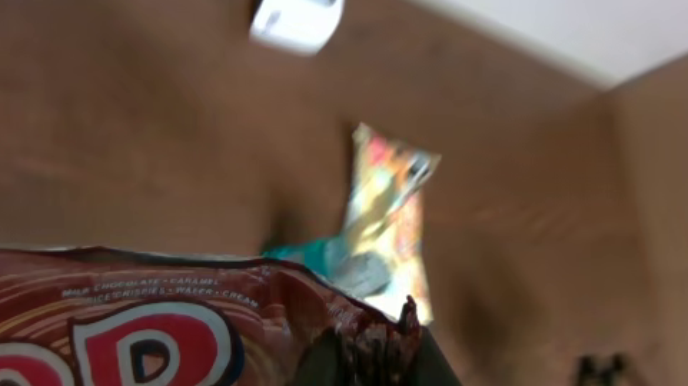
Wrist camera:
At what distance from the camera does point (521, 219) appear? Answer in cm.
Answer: 68.8 centimeters
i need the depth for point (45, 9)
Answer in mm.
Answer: 409 millimeters
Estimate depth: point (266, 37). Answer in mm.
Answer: 521 millimeters
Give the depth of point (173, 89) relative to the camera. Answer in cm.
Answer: 45.3 centimeters
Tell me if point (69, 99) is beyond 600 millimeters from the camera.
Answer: nope
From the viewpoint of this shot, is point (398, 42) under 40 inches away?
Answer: yep
